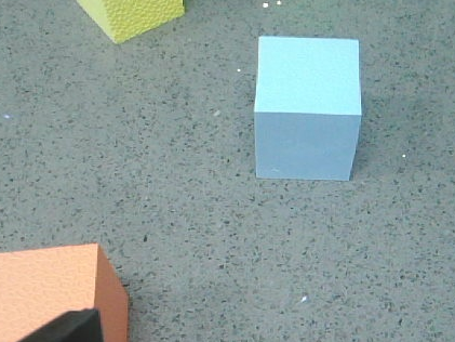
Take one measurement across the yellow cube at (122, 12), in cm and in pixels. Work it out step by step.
True span: about 6.9 cm
Edges: (88, 12), (183, 12)
Span in the image = 183 - 88 = 95 px
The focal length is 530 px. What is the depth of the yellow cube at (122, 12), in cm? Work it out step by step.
Depth = focal length * true span / span in the image = 530 * 6.9 / 95 = 38.5 cm
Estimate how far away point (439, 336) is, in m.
0.28
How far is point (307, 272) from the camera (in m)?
0.30
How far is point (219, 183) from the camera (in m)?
0.33
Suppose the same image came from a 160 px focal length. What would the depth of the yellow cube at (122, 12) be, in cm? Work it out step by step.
Depth = focal length * true span / span in the image = 160 * 6.9 / 95 = 11.6 cm
